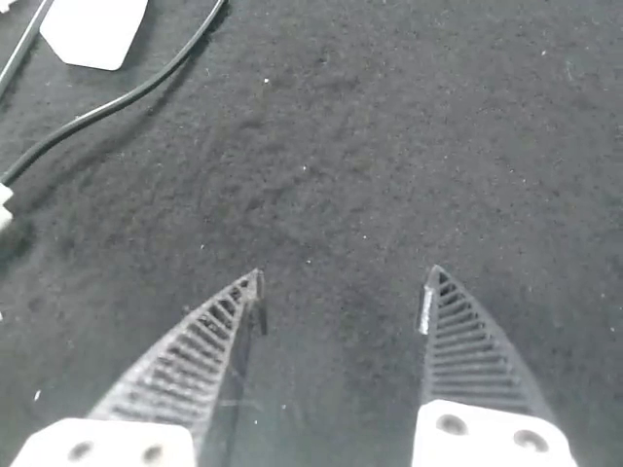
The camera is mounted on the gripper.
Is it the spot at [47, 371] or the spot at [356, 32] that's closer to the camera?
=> The spot at [47, 371].
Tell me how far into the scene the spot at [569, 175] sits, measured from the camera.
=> 177 millimeters.
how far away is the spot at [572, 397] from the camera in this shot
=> 152 millimeters.
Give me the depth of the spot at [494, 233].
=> 171 millimeters.
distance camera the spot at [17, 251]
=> 179 millimeters.
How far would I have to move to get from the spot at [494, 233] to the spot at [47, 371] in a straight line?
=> 176 millimeters.
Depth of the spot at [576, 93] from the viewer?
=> 188 millimeters.
